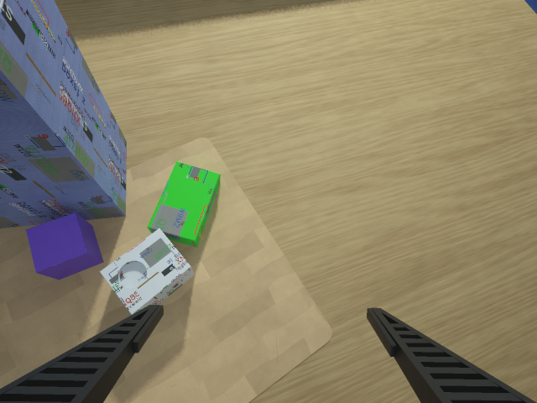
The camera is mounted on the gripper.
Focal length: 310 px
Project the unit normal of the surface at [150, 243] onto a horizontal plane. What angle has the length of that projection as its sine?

approx. 0°

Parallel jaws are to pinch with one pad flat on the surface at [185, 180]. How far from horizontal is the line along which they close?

approx. 90°

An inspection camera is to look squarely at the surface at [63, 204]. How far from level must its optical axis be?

approx. 0°

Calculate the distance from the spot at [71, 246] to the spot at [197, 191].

approx. 15 cm

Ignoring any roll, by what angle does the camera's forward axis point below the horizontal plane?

approx. 66°

